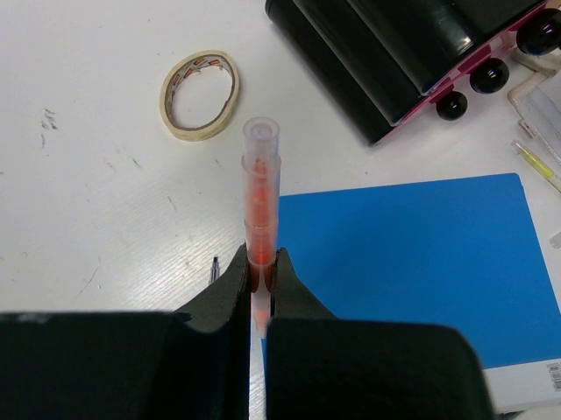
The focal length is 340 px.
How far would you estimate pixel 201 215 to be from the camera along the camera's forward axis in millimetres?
359

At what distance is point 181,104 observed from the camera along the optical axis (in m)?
0.38

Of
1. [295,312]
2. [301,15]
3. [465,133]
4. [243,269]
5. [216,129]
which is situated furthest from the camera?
[465,133]

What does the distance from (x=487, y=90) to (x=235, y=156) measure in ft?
0.81

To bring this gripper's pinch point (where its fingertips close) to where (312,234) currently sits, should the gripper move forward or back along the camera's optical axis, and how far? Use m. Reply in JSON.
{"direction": "forward", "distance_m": 0.210}

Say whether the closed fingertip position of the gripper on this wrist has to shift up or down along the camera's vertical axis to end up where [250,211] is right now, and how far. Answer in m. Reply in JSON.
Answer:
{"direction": "up", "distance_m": 0.018}

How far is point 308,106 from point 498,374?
341 millimetres

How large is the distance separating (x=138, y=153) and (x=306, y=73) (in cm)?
20.7

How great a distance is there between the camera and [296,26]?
0.34 m

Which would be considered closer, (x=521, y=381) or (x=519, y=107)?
(x=521, y=381)

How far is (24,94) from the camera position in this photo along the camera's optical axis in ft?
1.20

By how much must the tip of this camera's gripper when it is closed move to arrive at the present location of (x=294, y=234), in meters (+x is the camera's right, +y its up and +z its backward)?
(0.021, -0.005, -0.208)

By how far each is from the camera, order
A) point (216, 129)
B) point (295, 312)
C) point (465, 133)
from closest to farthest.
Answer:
1. point (295, 312)
2. point (216, 129)
3. point (465, 133)

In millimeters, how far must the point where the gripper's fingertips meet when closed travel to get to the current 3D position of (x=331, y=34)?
233

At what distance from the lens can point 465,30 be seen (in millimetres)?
208

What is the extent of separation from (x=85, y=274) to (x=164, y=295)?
3.23 inches

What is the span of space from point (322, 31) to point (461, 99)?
0.16m

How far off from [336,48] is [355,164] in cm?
12.4

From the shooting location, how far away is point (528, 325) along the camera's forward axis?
1.157 feet

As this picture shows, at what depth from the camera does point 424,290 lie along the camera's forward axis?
35.4 centimetres

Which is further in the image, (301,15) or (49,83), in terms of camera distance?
(49,83)

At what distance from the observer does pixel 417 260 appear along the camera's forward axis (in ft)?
1.19

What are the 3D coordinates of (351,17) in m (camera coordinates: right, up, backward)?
(0.058, 0.158, -0.276)

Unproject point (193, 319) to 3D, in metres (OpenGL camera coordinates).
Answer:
(-0.018, -0.023, -0.073)

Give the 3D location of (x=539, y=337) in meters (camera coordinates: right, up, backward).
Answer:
(0.269, -0.129, -0.350)

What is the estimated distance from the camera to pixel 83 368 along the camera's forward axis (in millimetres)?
31
